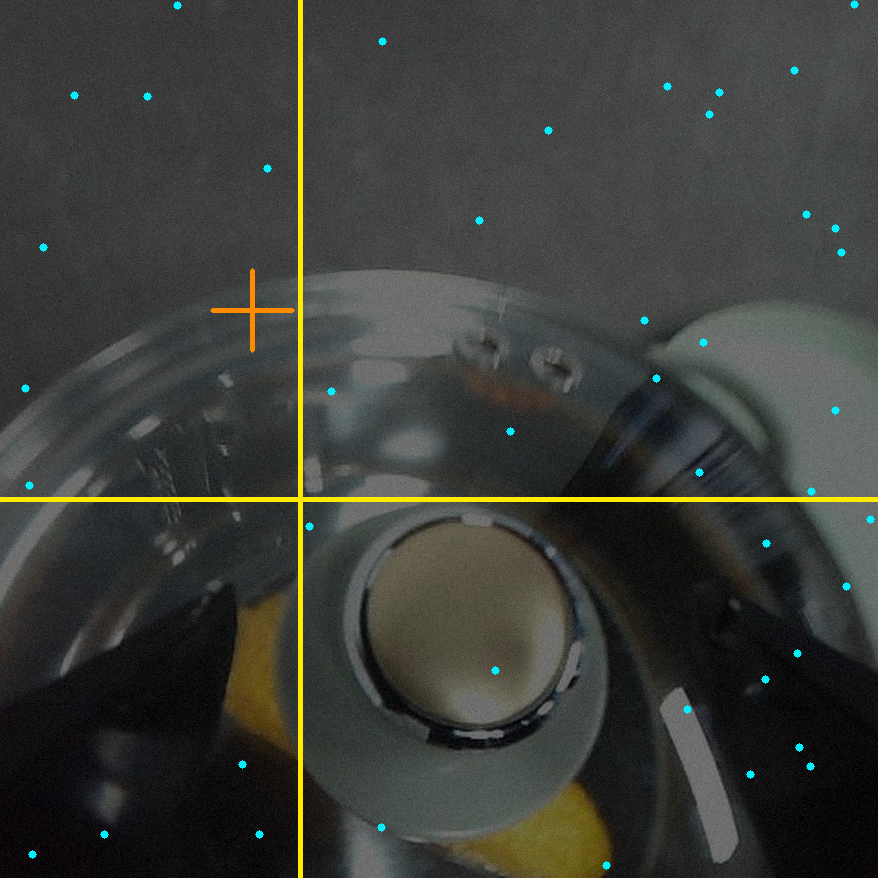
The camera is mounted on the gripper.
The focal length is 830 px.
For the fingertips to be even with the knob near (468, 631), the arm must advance 19 mm.
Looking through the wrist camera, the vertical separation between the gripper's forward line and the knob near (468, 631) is 17 mm down.
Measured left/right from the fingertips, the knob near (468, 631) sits 1 mm right.
